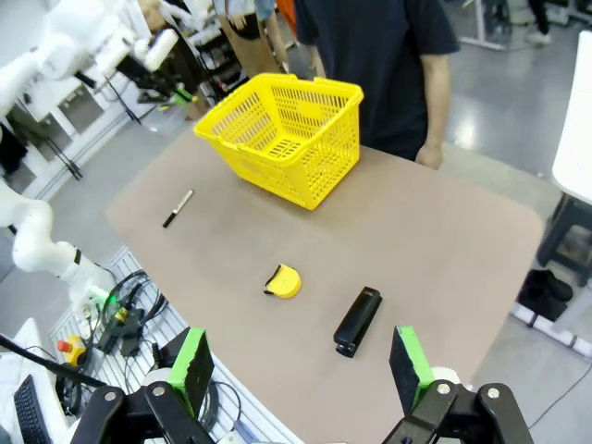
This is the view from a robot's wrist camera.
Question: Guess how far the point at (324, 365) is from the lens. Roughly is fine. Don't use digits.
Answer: Fifty-three centimetres.

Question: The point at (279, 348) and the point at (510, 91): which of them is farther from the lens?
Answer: The point at (510, 91).

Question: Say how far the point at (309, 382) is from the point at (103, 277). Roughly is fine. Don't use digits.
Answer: Eighty-three centimetres.

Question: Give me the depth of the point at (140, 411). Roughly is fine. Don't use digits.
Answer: Nine centimetres.

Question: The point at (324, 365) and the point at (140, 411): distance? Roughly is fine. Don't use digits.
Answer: Forty-eight centimetres.

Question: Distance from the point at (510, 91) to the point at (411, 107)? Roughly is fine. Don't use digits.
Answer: Two hundred one centimetres.

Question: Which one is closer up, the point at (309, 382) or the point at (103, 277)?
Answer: The point at (309, 382).

